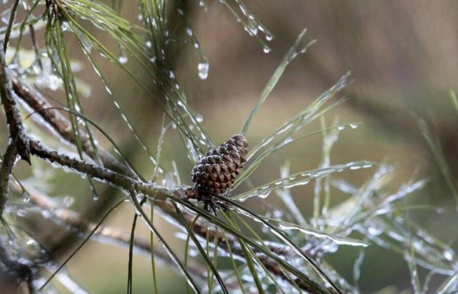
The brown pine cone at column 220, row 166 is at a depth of 520 millimetres.
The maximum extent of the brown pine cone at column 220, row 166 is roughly 44 millimetres.
